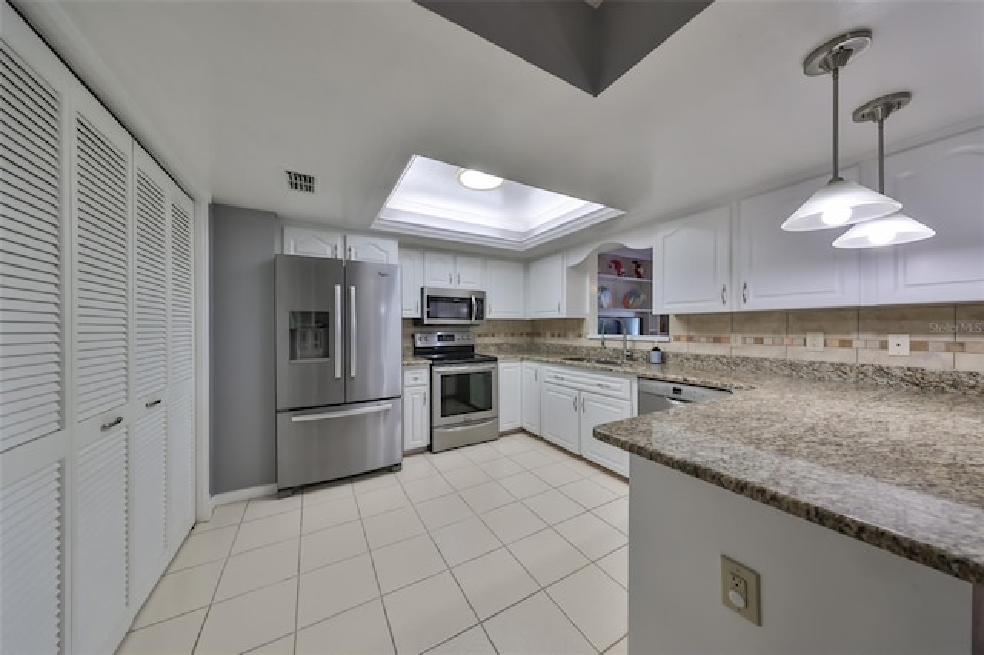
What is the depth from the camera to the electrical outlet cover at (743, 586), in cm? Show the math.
Edge pixels: (721, 555), (760, 625)
Actual span across the view: about 17.8 cm
Span in pixels = sqrt((760 - 721)^2 + (625 - 555)^2) = 80 px
Focal length: about 340 px
Distance = focal length * actual span / span in pixels = 340 * 17.8 / 80 = 75.7 cm
